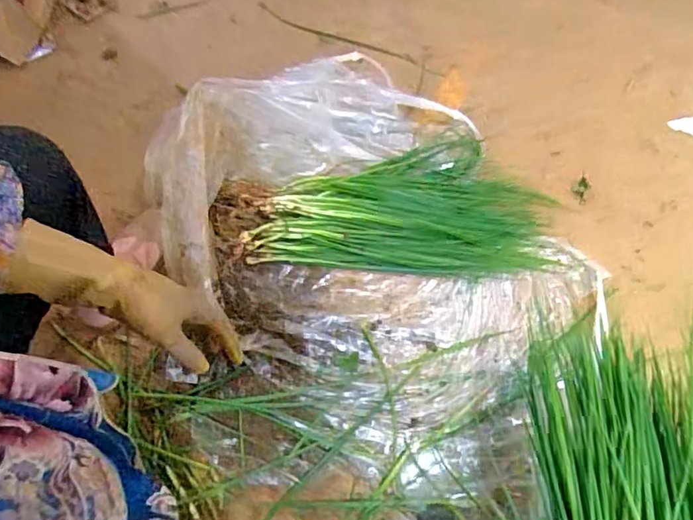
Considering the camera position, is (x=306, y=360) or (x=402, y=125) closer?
(x=306, y=360)

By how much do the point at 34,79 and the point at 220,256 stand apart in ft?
1.982

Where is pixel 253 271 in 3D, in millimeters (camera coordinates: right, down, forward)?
(-155, 19, 880)

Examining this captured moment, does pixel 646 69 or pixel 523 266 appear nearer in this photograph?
pixel 523 266

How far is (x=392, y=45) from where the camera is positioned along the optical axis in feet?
3.838

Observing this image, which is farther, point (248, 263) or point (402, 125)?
point (402, 125)

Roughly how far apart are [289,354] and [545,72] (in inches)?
27.98

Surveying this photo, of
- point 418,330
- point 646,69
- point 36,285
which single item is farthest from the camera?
point 646,69

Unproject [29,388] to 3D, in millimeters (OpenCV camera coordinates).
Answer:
(-294, 119, 493)

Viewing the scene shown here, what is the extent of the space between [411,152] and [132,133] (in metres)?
0.577

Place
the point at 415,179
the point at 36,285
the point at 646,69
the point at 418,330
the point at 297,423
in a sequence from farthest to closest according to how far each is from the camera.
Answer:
the point at 646,69 → the point at 415,179 → the point at 418,330 → the point at 297,423 → the point at 36,285

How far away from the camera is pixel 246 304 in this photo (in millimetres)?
852

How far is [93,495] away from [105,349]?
0.396 m

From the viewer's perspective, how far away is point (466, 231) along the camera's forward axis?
0.925 metres

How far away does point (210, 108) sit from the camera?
0.862m

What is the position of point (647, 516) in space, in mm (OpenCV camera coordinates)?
(273, 233, 479)

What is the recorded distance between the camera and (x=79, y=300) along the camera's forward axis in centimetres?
44.0

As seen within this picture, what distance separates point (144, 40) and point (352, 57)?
45.9 centimetres

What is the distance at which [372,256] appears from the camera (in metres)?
0.892

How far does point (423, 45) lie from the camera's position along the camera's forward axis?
113.1 centimetres

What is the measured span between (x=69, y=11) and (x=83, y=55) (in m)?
0.122

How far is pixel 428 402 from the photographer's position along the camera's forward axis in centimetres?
81.0

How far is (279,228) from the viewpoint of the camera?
0.874m
